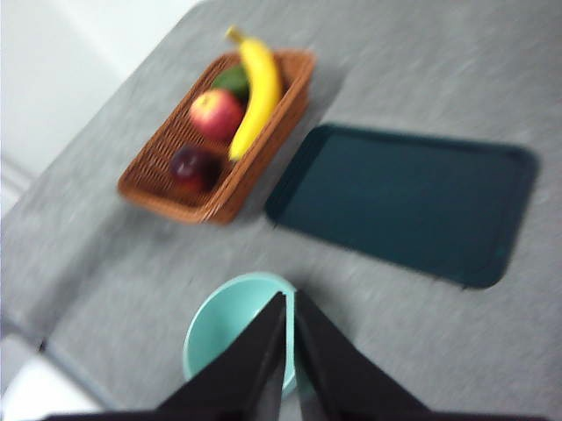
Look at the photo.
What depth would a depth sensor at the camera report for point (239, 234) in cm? 49.3
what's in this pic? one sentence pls A wrist-camera view of a gray surface with a brown basket of fruit, a dark rectangular tray and a mint green bowl.
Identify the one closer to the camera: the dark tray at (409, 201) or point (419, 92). dark tray at (409, 201)
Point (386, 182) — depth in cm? 44.4
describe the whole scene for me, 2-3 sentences A dark rectangular tray lies empty on a gray surface, with a brown basket to its left holding a banana, a red fruit, a dark purplish one and something green. A mint green bowl sits nearer the camera, partly blocked by dark gripper parts. A blurry white object shows at the lower left edge.
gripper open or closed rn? Can't tell for sure from this view
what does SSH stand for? Secure Shell
